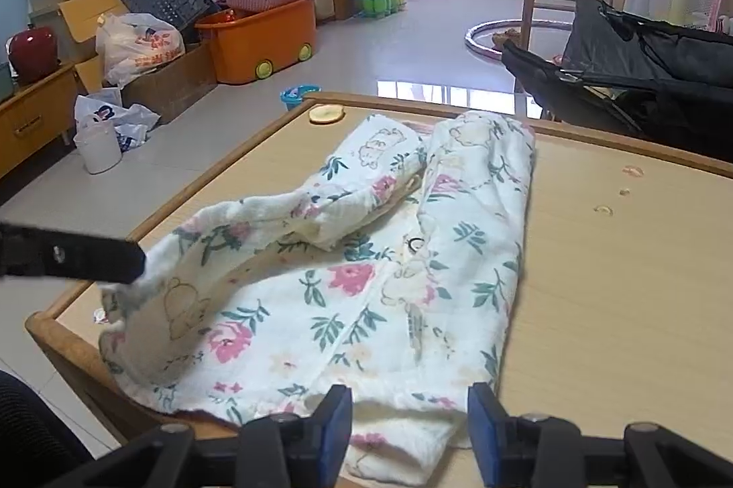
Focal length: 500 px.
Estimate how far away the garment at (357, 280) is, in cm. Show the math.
Real size ≈ 17.8 cm
Edge pixels: (161, 240), (509, 312)
Apparent size = √((509 − 161)² + (312 − 240)²) = 355 px
Depth = focal length × real size ÷ apparent size = 500 × 17.8 ÷ 355 = 25.1 cm
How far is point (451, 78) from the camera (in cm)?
185.1
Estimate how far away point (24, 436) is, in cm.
24.2
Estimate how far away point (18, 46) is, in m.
1.26
